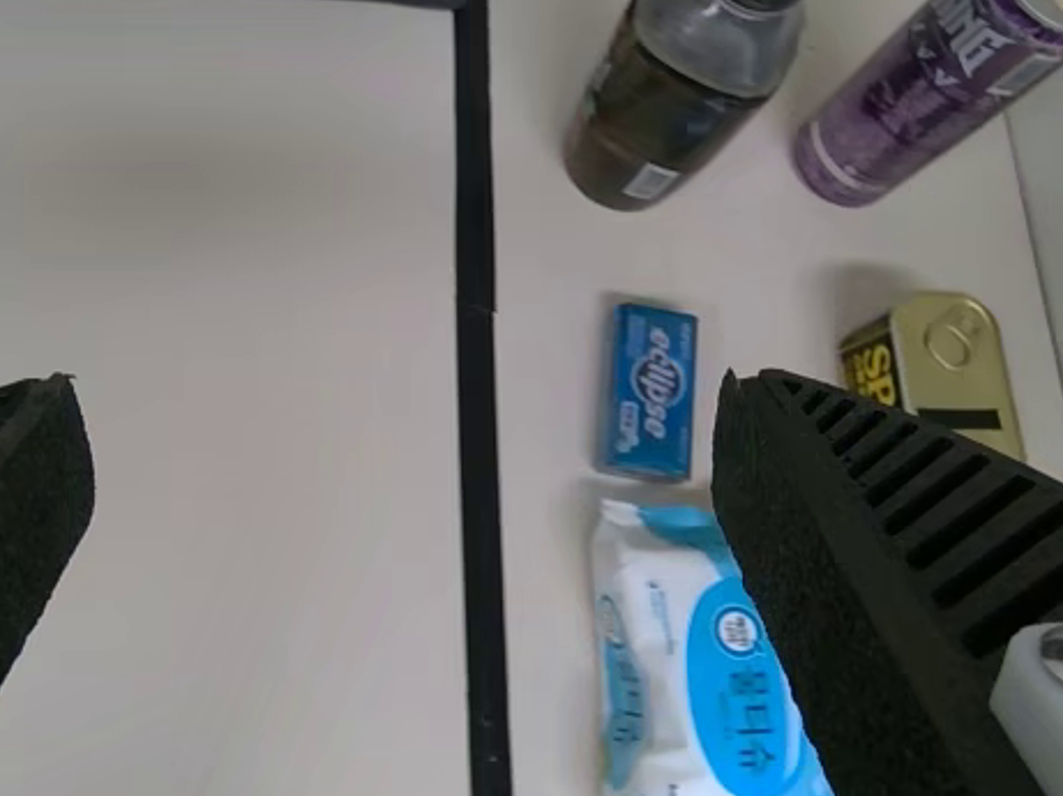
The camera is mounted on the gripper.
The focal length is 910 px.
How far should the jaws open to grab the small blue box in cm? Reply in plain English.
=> Edge to edge, the small blue box spans 3.9 centimeters.
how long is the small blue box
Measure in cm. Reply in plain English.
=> Measured end to end, the small blue box is approximately 8.1 centimeters.
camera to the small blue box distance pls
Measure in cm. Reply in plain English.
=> Measured from the camera, the small blue box is 41.1 centimeters away.
